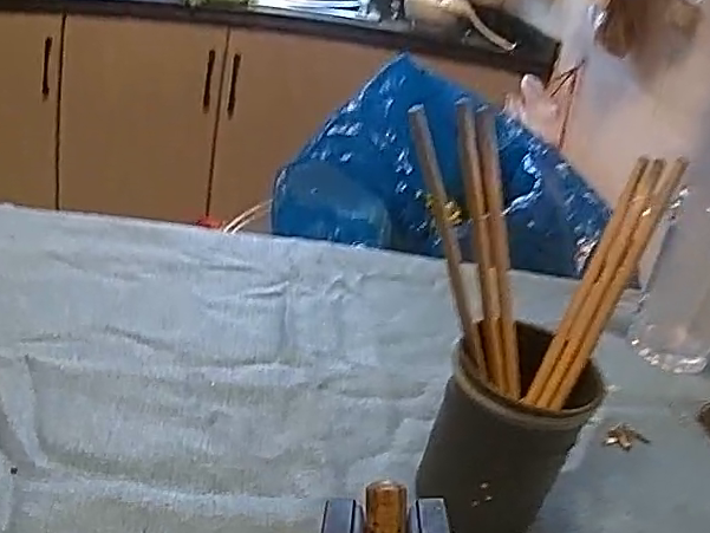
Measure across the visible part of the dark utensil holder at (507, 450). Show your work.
Actual size ≈ 7.3 cm
Opposite edges: (435, 421), (565, 463)
Size in pixels = √((565 - 435)² + (463 - 421)²) = 137 px
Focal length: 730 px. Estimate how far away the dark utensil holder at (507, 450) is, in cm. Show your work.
Distance from the camera = focal length × actual size / size in pixels = 730 × 7.3 / 137 = 38.9 cm
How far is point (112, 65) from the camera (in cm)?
141.5
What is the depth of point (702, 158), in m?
0.925
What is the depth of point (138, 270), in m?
0.564
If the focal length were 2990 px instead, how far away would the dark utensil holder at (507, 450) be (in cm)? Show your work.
Distance from the camera = focal length × actual size / size in pixels = 2990 × 7.3 / 137 = 159.3 cm
